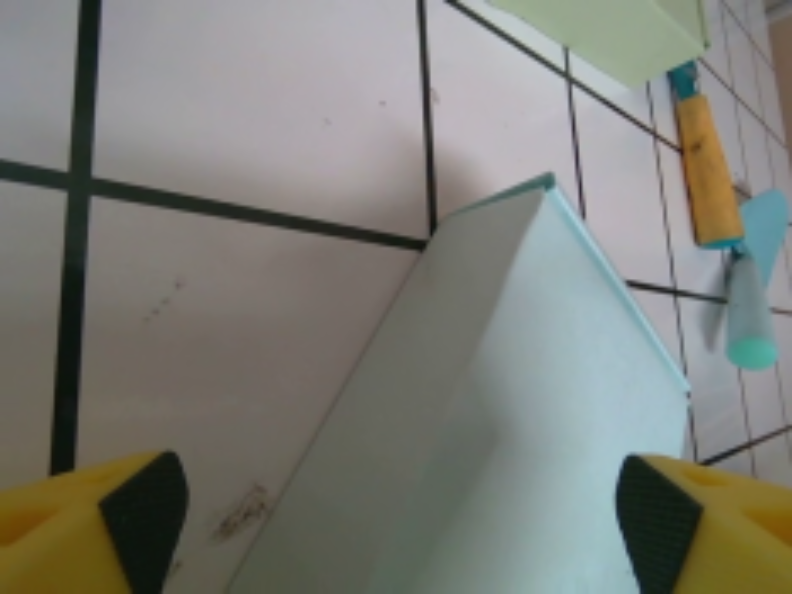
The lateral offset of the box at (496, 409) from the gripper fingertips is 2.1 cm to the right.
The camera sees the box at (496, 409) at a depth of 10.6 cm.
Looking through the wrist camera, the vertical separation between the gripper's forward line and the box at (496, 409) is 0.4 cm up.
